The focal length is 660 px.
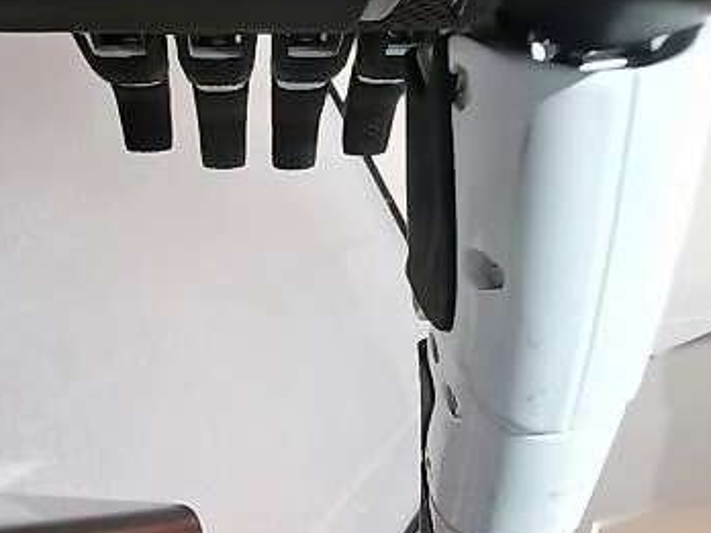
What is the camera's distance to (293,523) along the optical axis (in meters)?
1.115

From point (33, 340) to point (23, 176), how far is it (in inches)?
9.80

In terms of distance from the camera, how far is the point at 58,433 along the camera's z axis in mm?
831

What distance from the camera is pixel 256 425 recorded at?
112.3 cm

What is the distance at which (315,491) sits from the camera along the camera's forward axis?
118.5 cm

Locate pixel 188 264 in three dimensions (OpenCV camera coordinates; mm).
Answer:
(-294, -3, 1127)

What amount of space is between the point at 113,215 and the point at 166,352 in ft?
0.782

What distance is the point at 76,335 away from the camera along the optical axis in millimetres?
899

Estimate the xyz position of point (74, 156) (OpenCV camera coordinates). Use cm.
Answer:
(-45.5, -17.8, 100.0)

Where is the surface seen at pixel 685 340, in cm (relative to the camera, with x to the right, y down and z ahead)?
(64.8, 14.1, 142.0)

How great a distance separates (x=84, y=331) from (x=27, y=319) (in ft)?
0.285

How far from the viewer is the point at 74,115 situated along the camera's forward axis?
3.379 ft

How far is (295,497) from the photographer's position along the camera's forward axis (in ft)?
3.745

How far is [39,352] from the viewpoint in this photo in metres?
0.844

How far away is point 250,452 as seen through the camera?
3.584 feet
